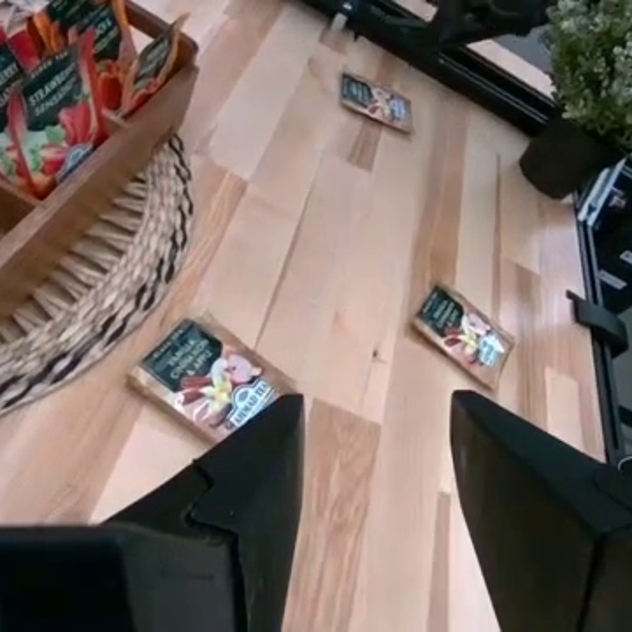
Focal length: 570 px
### To line the hand up with the red tea sachet at x=55, y=120, how far left or right, and how far up or down (centimeters)?
14.0 to the left, 5.4 up

### Should the hand be moved left or right to match up with the dark-green label at x=188, y=351?
left

### Along the approach direction, how far must the gripper still advance to reach the dark-green label at x=188, y=351 (centimeters)? Leave out the unit.
19.2

